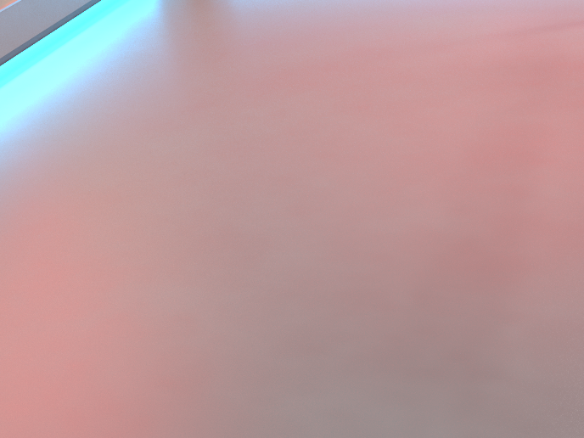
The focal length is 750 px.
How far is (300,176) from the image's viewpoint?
69.5 inches

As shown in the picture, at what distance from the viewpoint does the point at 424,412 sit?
1.13 metres

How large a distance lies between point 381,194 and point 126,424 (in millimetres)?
738

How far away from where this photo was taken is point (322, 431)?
1128 mm

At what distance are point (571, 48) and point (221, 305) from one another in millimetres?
1275

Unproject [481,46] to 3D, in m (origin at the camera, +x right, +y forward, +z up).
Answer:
(0.55, 2.21, 0.50)

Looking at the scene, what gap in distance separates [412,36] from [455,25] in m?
0.14

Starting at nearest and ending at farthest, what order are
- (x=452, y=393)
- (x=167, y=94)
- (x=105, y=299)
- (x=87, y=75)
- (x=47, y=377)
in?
(x=452, y=393) → (x=47, y=377) → (x=105, y=299) → (x=167, y=94) → (x=87, y=75)

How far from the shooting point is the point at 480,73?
2054mm

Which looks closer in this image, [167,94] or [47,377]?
[47,377]

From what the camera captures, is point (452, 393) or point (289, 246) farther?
point (289, 246)

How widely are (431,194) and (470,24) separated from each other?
0.98 m

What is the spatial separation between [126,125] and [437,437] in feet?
4.72

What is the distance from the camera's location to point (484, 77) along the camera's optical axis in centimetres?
203

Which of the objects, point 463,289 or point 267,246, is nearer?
point 463,289

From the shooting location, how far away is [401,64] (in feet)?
7.22

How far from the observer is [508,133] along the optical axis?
5.77ft

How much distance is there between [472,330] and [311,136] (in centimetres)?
82

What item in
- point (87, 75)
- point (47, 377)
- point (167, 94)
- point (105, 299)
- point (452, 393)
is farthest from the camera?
point (87, 75)

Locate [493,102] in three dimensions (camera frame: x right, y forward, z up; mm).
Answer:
(501, 1902, 291)

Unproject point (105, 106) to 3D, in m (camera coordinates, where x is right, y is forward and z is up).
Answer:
(-0.59, 2.35, 0.36)

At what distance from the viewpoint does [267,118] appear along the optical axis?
6.76ft

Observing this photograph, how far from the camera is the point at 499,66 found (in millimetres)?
2069
